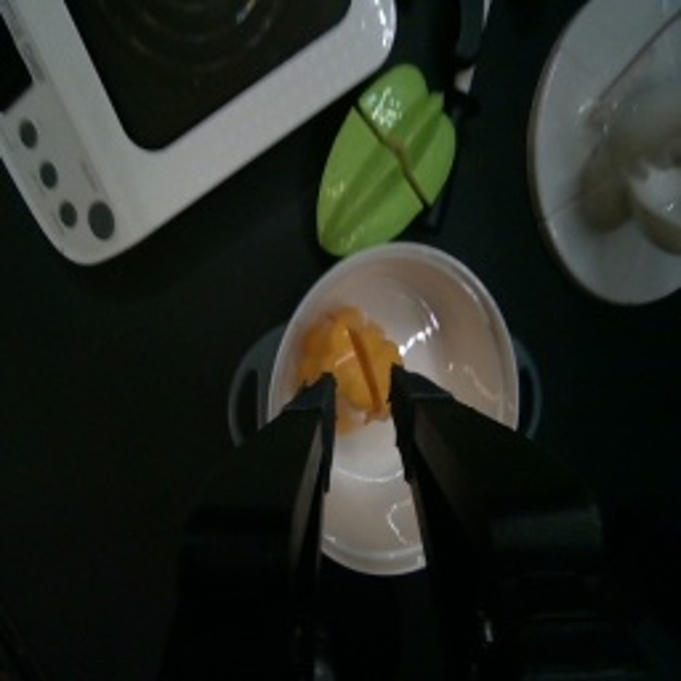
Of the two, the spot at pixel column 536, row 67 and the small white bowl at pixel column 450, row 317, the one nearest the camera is the small white bowl at pixel column 450, row 317.
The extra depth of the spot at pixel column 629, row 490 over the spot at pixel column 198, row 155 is 82 mm.
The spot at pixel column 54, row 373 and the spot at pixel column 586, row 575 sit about 232 mm from each other.
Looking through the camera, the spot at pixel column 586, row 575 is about 71 mm away.
